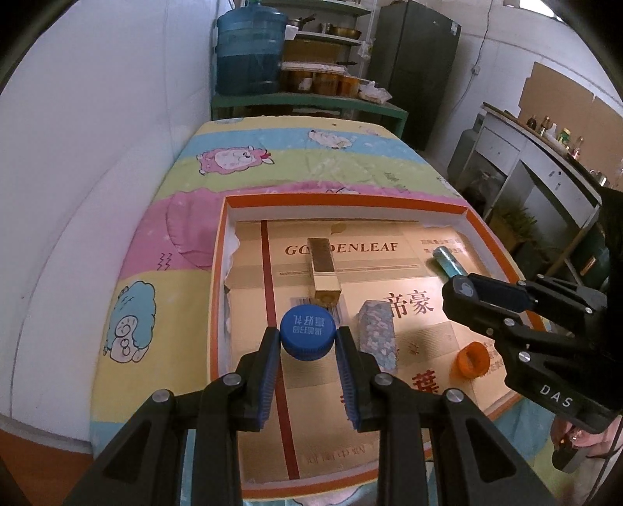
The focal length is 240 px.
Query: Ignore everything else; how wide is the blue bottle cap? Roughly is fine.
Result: 3 cm.
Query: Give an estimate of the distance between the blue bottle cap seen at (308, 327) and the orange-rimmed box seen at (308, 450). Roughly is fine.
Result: 8 cm.
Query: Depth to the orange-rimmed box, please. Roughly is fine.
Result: 11 cm.
